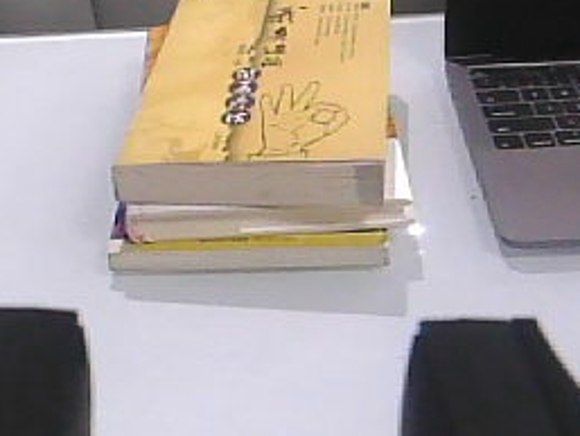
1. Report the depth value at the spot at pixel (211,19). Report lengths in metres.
around 0.722m
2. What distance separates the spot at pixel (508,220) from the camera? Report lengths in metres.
around 0.624m
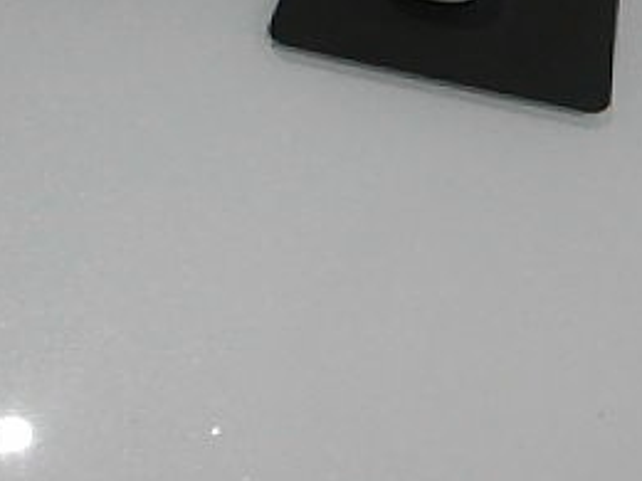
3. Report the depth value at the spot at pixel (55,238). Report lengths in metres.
around 0.481m
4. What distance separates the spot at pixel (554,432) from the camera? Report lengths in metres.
around 0.442m
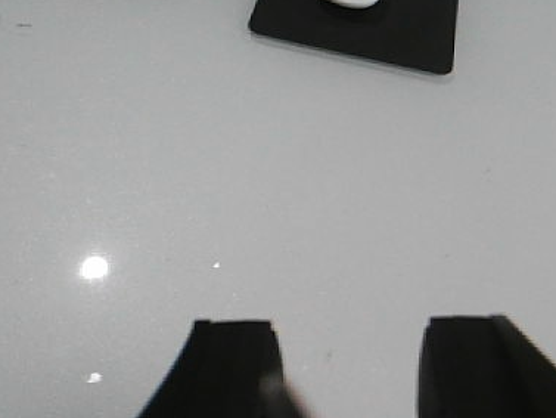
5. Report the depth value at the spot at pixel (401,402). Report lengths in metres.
around 0.392m
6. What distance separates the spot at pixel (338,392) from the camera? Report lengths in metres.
around 0.392m
